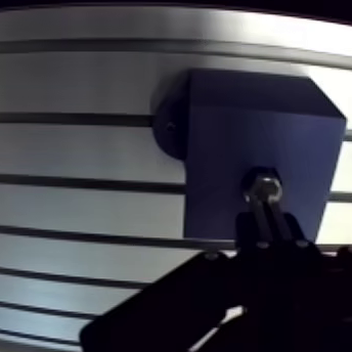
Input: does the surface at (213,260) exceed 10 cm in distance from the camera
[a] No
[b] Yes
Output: [b] Yes
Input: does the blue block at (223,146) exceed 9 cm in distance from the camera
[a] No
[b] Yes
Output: [b] Yes
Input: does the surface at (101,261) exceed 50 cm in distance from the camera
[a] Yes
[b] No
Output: [b] No
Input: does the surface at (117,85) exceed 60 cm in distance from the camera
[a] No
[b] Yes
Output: [a] No
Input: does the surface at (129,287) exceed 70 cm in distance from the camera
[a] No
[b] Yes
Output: [a] No
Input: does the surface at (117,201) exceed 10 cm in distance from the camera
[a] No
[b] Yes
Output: [b] Yes
